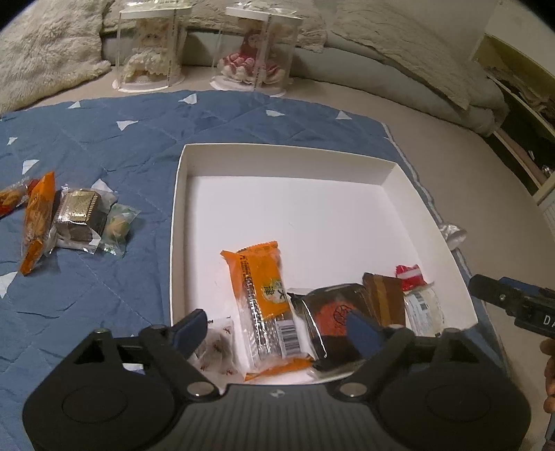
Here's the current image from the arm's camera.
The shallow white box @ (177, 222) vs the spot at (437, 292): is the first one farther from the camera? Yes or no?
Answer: no
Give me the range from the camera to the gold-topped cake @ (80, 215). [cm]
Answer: I'd say 21.9 centimetres.
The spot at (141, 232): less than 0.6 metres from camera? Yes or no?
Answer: yes
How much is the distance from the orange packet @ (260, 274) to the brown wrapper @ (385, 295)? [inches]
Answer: Looks like 5.5 inches.
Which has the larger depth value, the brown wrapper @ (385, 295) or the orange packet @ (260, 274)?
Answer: The brown wrapper is further away.
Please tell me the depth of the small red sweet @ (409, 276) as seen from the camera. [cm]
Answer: 28.5 centimetres.
